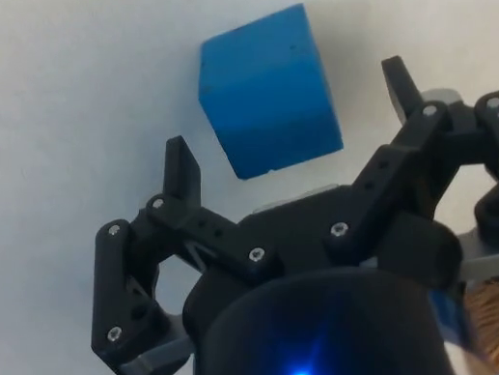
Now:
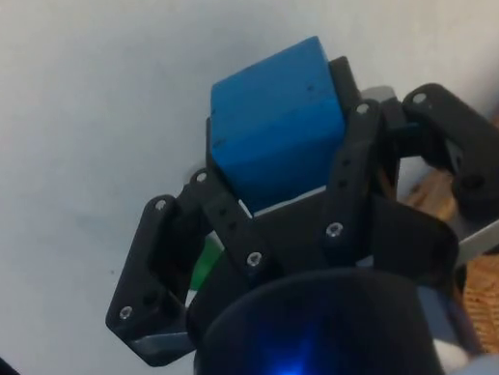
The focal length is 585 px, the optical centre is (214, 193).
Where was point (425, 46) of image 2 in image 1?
out of view
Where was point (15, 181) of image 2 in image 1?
[22, 242]
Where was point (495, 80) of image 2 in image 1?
out of view
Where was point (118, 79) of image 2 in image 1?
[167, 139]
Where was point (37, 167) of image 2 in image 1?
[50, 229]
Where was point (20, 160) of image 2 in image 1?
[32, 220]
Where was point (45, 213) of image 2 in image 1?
[52, 279]
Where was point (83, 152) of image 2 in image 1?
[110, 215]
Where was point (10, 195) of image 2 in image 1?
[12, 258]
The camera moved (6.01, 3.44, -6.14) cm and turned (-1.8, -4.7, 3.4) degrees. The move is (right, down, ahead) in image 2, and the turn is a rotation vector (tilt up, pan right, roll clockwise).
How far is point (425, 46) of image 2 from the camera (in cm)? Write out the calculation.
Match in image 1: out of view, so can't triangulate
Depth ≈ 34.8 cm
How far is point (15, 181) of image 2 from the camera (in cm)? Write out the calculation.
Match in image 1: (22, 242)
Lens distortion: small
Without the rotation = (22, 242) rotated by (1.8, 4.7, -3.4) degrees = (77, 232)
Shift in x = 77 - 15 = 62 px
Pixels from centre = 77 - 214 = -137 px
Depth = (focal length · move right - pixels from centre · move ahead) / shift = (585 · 6.01 - (-137) · (-6.14)) / 62 = (3515.85 - 841.18) / 62 = 2674.67 / 62 = 43.1 cm
